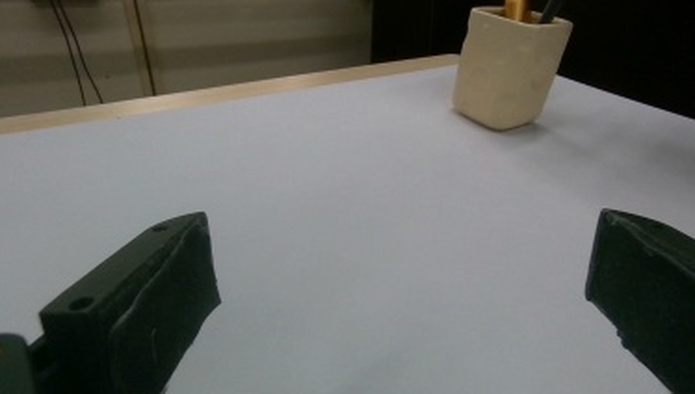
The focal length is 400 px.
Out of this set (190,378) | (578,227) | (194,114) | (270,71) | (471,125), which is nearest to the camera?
(190,378)

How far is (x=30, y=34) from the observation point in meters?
1.112

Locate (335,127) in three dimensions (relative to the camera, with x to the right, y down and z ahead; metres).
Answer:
(-0.012, -0.069, 0.399)

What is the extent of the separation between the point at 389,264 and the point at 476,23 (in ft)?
0.899

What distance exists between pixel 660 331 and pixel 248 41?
161.4cm

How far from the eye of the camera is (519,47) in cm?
36.7

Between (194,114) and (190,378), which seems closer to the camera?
(190,378)

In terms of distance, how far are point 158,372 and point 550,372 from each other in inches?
7.33

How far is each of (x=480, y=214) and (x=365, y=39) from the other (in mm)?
1668

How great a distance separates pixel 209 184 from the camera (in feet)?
0.985

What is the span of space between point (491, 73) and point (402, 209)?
0.194m

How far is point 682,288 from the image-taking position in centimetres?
6.7

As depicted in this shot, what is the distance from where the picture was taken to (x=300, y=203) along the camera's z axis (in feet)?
0.951

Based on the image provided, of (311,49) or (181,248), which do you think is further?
(311,49)

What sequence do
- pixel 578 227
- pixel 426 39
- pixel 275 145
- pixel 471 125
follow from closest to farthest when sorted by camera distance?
pixel 578 227
pixel 275 145
pixel 471 125
pixel 426 39

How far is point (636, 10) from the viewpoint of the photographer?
0.852 meters

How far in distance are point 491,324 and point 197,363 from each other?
0.148 meters

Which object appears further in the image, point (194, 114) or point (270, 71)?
point (270, 71)

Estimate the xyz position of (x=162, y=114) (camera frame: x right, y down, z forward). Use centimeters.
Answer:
(-17.7, -7.9, 38.9)

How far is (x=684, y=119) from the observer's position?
50.3 centimetres

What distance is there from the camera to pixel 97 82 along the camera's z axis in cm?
126.8

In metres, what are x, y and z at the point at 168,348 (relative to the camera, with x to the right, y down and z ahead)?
(-0.032, 0.027, 0.073)

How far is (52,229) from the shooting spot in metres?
0.249
